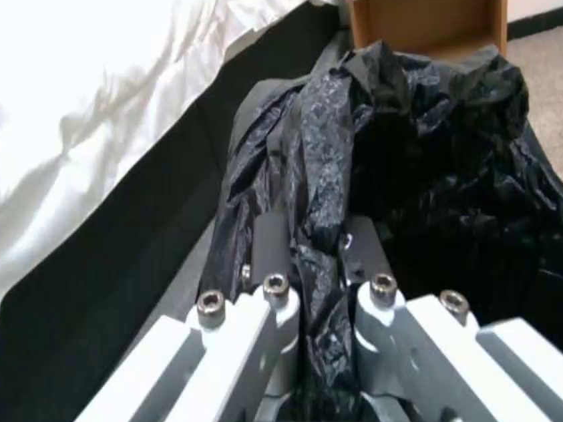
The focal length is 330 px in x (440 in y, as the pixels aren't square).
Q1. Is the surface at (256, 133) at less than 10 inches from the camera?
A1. yes

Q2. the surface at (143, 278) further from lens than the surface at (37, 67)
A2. yes

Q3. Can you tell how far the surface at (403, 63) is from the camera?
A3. The depth is 6 inches.

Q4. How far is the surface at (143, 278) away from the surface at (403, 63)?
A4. Around 12 inches.

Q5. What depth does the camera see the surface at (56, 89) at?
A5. It's roughly 9 inches from the lens.

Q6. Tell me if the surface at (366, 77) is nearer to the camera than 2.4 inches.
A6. no

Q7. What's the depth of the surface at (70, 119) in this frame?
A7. It's about 9 inches away.

